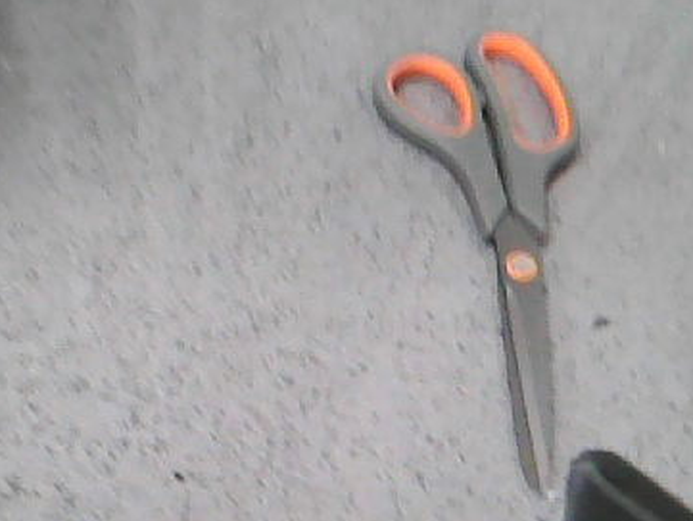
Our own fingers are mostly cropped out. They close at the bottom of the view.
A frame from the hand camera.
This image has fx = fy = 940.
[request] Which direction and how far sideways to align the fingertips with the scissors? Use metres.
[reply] Right 0.089 metres
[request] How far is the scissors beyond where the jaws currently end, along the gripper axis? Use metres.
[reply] About 0.246 metres
